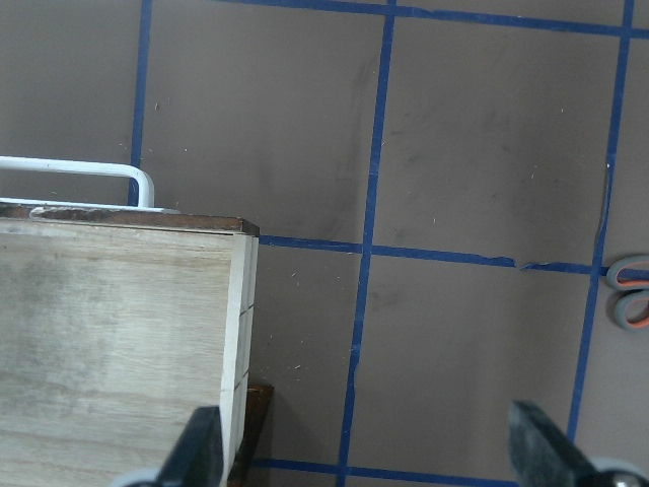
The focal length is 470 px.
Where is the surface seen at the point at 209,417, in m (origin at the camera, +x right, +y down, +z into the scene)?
(-0.034, 0.050, 0.137)

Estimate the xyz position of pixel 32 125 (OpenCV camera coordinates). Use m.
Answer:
(-0.301, -0.123, 0.481)

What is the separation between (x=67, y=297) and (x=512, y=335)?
423mm

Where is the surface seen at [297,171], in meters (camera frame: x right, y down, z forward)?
(-0.029, -0.075, 0.483)

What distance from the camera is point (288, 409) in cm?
50.3

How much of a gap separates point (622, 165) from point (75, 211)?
1.647ft

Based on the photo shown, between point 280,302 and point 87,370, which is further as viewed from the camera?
point 280,302

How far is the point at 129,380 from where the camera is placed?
1.217ft

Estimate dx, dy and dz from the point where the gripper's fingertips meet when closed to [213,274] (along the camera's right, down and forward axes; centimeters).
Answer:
(-10.1, -3.5, 21.1)

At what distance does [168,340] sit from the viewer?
0.371 meters

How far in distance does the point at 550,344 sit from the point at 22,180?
577 millimetres

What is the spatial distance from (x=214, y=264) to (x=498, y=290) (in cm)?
29.6

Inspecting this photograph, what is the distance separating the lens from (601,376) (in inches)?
19.66

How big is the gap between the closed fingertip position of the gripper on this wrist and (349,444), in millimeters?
380

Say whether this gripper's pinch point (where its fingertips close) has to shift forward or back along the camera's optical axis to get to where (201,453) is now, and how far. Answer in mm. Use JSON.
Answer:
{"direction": "back", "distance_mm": 36}

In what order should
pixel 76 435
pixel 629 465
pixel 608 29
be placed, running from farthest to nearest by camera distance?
1. pixel 629 465
2. pixel 608 29
3. pixel 76 435

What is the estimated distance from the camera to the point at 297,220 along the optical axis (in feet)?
1.598

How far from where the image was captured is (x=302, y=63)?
1.556ft

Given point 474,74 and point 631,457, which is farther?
point 631,457

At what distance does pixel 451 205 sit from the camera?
1.592 feet

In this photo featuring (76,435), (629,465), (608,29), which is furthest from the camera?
(629,465)

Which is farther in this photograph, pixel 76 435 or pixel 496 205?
pixel 496 205

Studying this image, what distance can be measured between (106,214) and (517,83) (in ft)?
1.320

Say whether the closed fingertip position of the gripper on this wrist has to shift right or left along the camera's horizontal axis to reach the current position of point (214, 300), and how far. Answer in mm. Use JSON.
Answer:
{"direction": "left", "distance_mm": 100}

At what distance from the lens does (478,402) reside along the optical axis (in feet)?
1.646

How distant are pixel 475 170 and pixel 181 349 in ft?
1.081

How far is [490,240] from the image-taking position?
1.601 ft
